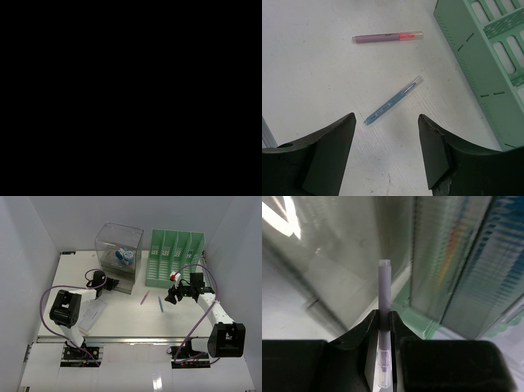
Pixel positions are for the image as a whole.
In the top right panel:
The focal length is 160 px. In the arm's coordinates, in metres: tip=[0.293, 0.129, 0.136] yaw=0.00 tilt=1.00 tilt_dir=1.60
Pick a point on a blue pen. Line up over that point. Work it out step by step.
Blue pen: pixel (392, 100)
Going straight down, the gripper lands at: (392, 118)
Offset right in the image ≈ 0.000 m
Offset up in the image ≈ 0.028 m
Image right, in the arm's axes = (cos(yaw), sin(yaw)) = (cos(0.00), sin(0.00)) = (1.000, 0.000)
Image up, in the arm's axes = (-sin(yaw), cos(yaw)) = (0.000, 1.000)
Move = offset right * image right + offset up * image up = 0.000 * (1.000, 0.000) + 0.028 * (0.000, 1.000) = (0.000, 0.028) m
Goal = tip + move = (0.293, 0.129) + (0.000, 0.028) = (0.293, 0.157) m
Distance to move = sqrt(0.000^2 + 0.028^2) = 0.028 m
Lined up before moving (within 0.02 m)? 0.028 >= 0.02, so no
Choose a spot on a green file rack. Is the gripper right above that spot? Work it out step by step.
Green file rack: pixel (483, 61)
Going straight down, the gripper lands at: (392, 118)
Offset right in the image ≈ 0.117 m
Offset up in the image ≈ 0.072 m
Image right, in the arm's axes = (cos(yaw), sin(yaw)) = (cos(0.00), sin(0.00)) = (1.000, 0.000)
Image up, in the arm's axes = (-sin(yaw), cos(yaw)) = (0.000, 1.000)
Move = offset right * image right + offset up * image up = 0.117 * (1.000, 0.000) + 0.072 * (0.000, 1.000) = (0.117, 0.072) m
Goal = tip + move = (0.293, 0.129) + (0.117, 0.072) = (0.410, 0.201) m
Distance to move = sqrt(0.117^2 + 0.072^2) = 0.137 m
Lined up (within 0.02 m)? 0.137 >= 0.02, so no
